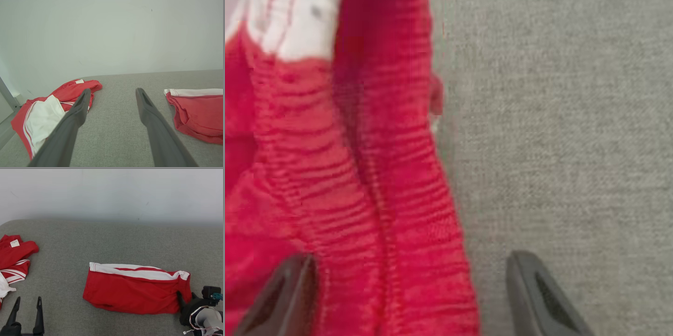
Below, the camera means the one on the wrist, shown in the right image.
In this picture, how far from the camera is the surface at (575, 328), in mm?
85 mm
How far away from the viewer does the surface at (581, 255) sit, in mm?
107 mm
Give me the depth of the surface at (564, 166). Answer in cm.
12.2 cm
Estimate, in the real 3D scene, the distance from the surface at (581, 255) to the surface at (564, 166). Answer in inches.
1.0 in
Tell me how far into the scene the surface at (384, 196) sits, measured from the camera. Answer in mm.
112 mm
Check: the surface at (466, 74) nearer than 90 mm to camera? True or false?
false
